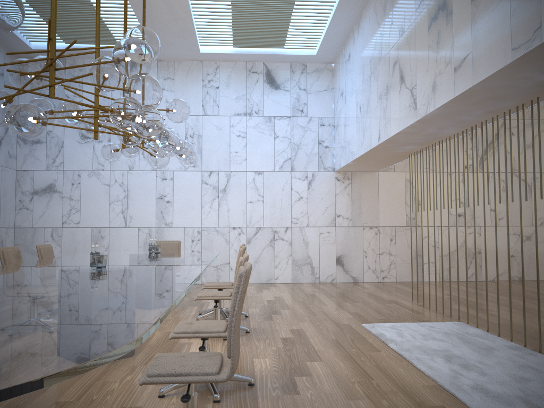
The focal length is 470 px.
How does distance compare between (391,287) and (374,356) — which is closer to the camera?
(374,356)

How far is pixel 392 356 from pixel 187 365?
2510mm

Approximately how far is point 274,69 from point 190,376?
30.3 feet

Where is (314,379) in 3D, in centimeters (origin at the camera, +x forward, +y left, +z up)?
(375, -34, -139)

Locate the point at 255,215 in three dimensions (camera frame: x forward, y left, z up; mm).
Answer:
(10513, 373, -267)

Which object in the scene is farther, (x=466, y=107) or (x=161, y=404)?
(x=466, y=107)

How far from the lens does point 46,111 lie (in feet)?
14.9

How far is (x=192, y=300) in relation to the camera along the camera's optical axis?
7.91 m

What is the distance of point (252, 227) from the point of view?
10517 mm

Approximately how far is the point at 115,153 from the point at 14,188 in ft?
15.4

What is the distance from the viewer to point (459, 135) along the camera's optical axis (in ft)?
21.8

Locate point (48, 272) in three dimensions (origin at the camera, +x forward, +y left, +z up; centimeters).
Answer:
(394, 187, -57)

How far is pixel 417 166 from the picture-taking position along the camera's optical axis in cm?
762

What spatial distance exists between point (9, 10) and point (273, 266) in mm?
8168

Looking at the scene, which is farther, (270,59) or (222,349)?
(270,59)

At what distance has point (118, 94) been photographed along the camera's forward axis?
34.3 ft

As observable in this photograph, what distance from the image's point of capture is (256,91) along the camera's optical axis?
35.0ft

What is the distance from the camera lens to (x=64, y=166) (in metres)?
10.3

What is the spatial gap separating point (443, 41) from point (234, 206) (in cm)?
639

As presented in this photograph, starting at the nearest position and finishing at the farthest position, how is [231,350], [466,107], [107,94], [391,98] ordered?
1. [231,350]
2. [466,107]
3. [391,98]
4. [107,94]

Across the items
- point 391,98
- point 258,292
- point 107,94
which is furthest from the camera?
point 107,94

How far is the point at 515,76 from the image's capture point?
4056 mm

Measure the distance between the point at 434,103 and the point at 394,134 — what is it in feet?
4.47
